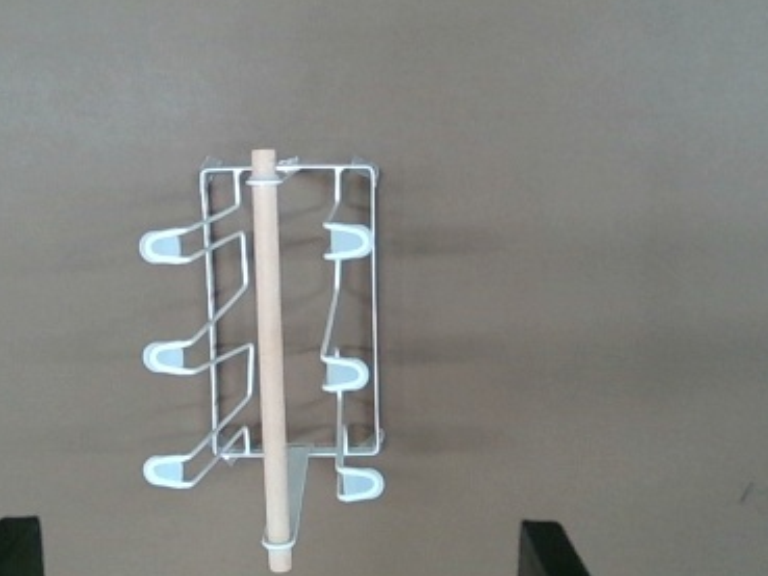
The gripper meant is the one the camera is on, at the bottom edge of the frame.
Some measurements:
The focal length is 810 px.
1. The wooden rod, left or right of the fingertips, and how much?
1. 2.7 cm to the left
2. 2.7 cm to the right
1
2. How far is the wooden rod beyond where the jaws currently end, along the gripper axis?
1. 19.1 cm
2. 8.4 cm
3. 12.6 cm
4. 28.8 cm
4
